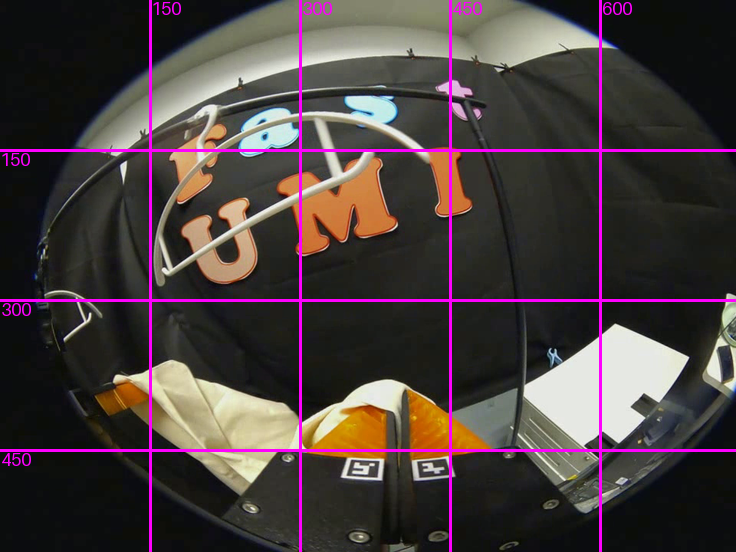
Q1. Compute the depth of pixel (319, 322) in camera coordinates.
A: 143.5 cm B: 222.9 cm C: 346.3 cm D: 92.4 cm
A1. D

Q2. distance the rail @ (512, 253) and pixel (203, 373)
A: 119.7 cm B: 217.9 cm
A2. A

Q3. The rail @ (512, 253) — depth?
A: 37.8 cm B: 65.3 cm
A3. A

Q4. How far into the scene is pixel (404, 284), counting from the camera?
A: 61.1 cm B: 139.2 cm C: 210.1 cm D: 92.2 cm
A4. D

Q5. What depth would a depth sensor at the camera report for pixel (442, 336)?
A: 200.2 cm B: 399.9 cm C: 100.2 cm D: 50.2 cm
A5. C

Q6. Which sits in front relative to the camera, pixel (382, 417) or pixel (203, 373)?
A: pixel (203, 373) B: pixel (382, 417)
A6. B

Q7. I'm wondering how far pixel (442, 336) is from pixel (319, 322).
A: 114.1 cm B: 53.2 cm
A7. B

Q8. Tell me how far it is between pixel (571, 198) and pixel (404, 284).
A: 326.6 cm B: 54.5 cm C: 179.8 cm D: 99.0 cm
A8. D

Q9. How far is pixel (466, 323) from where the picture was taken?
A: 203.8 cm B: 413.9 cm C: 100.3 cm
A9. C

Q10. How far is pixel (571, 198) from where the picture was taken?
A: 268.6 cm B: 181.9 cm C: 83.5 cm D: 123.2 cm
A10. C

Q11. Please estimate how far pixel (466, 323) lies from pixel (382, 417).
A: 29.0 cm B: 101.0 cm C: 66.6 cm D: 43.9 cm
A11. B

